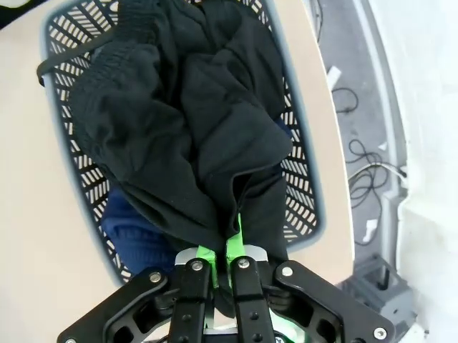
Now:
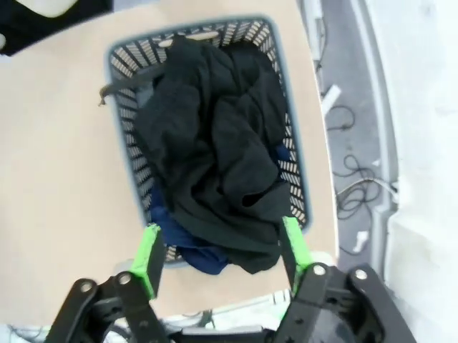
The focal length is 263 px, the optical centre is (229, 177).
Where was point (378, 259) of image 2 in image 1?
[388, 247]
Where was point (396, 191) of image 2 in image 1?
[405, 176]
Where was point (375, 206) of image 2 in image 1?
[383, 193]
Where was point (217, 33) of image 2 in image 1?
out of view
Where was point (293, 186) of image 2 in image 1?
[297, 178]
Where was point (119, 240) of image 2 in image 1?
[89, 254]
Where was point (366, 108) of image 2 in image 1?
[369, 90]
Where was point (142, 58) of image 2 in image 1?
[93, 26]
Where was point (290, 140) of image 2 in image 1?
[290, 114]
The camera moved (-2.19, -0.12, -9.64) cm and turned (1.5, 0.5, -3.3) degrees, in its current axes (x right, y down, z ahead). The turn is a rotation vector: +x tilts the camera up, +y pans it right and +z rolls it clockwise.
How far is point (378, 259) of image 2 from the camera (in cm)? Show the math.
Match in image 1: (388, 247)
Lens distortion: too large to triangulate
Depth ≈ 158.7 cm
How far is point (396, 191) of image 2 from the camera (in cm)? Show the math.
Match in image 1: (405, 176)
Lens distortion: too large to triangulate
Depth ≈ 144.9 cm
